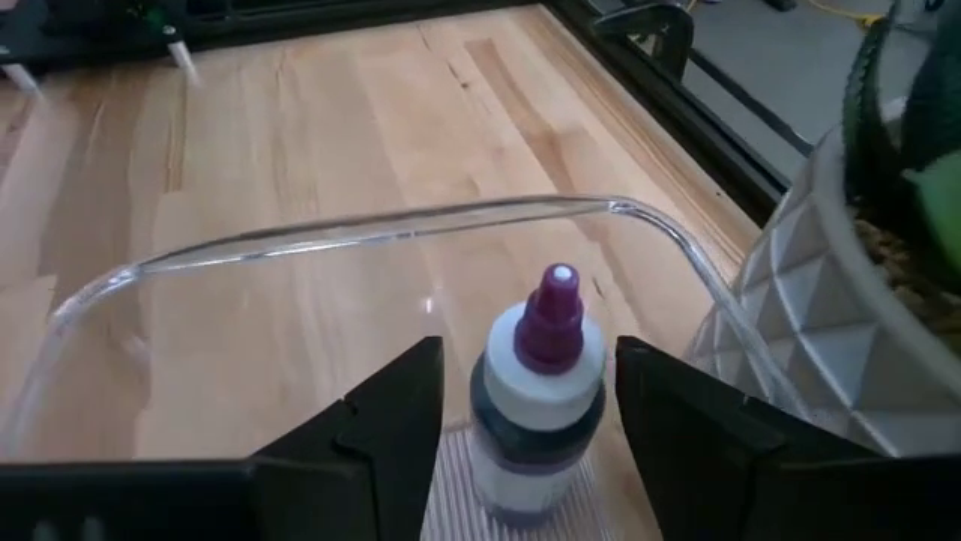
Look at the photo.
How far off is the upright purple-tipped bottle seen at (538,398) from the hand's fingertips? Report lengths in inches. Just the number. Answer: 0.4
